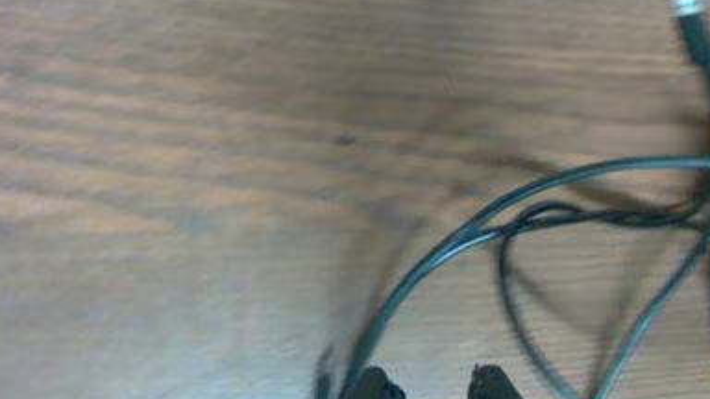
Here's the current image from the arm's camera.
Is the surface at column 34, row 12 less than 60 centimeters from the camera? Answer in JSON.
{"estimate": true}
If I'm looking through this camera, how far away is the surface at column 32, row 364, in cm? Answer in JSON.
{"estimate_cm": 25.9}
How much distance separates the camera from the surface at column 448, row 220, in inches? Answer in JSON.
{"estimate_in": 10.8}
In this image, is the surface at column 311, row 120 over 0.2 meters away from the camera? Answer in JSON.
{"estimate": true}
